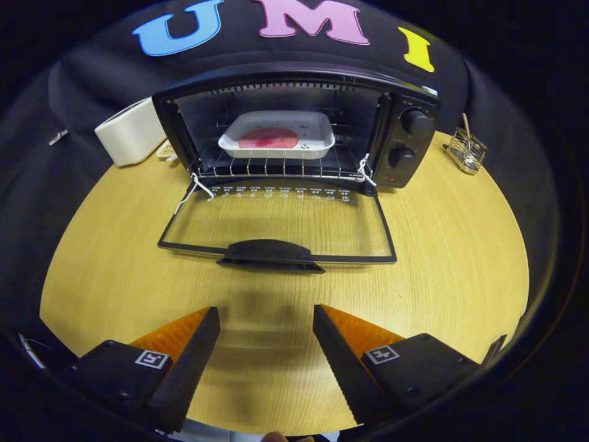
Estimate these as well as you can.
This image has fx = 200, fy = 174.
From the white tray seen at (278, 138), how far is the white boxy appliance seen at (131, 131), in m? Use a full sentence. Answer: As the crow flies, the white tray seen at (278, 138) to the white boxy appliance seen at (131, 131) is 0.344 meters.
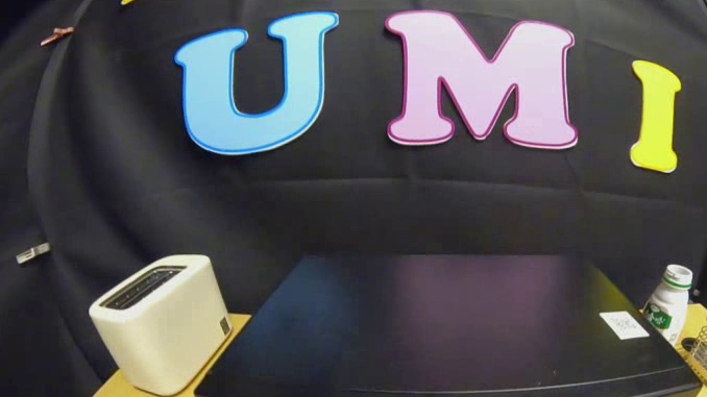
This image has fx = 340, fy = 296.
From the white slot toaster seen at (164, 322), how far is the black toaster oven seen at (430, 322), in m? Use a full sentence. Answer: As the crow flies, the white slot toaster seen at (164, 322) to the black toaster oven seen at (430, 322) is 0.346 meters.
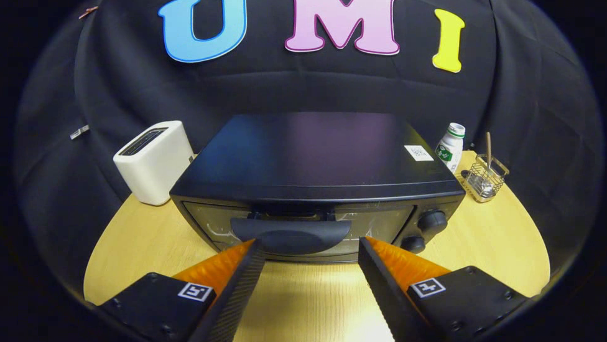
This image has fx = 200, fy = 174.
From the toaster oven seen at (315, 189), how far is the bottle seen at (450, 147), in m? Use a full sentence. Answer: As the crow flies, the toaster oven seen at (315, 189) to the bottle seen at (450, 147) is 0.350 meters.
